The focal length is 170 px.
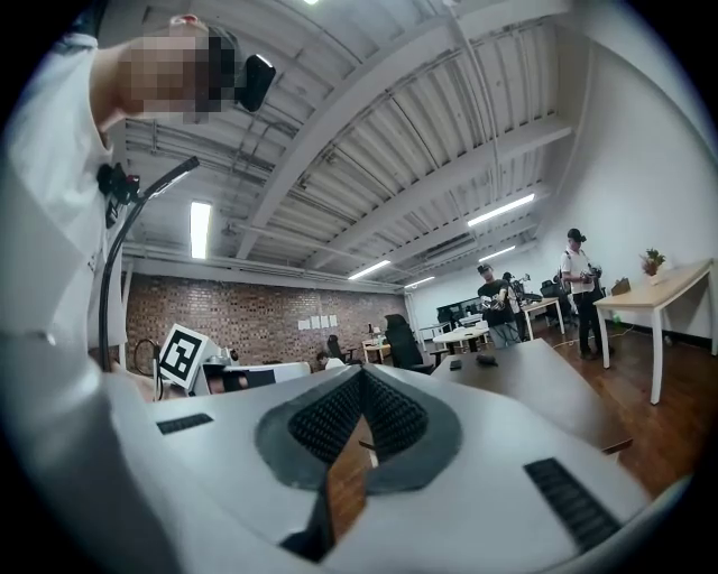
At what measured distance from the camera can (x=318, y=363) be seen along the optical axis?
3752mm

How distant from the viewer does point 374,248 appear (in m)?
4.13

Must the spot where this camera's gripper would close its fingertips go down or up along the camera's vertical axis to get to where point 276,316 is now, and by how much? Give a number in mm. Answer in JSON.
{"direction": "down", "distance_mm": 711}

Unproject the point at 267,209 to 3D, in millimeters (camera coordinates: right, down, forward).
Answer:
(-1108, -875, 1791)

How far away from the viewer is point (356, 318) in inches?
205.41

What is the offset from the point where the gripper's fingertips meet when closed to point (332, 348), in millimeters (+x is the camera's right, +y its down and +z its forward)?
(-621, 1482, 3613)

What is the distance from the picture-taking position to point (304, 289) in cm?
419.3

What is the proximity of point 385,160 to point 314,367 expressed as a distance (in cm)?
420.5

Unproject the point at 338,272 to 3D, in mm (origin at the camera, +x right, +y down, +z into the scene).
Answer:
(-664, -271, 5139)

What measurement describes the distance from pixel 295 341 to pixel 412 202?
11.735ft

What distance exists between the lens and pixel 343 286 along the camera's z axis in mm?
5068

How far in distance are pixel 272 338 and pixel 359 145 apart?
11.947ft

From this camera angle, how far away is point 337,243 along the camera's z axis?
3.28m

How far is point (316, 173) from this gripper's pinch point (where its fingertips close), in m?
2.31

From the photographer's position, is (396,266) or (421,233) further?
(396,266)

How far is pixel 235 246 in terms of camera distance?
281.9cm

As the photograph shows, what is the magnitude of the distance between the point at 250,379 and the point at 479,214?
419.5 centimetres

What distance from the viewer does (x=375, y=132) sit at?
1.46m

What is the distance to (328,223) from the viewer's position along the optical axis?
9.563 ft

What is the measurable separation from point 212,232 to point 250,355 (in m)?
2.36

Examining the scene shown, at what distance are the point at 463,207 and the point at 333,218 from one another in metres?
2.59

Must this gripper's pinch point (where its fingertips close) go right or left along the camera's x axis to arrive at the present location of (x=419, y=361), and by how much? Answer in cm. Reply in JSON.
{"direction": "right", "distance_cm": 67.4}

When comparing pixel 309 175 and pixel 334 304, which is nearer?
pixel 309 175

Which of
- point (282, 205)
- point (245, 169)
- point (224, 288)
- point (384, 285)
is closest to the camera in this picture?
point (245, 169)

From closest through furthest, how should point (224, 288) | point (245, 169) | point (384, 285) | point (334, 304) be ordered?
point (245, 169)
point (224, 288)
point (334, 304)
point (384, 285)

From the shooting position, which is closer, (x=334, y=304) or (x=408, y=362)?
(x=408, y=362)

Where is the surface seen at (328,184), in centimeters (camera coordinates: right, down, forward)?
(-42.9, -131.9, 208.0)
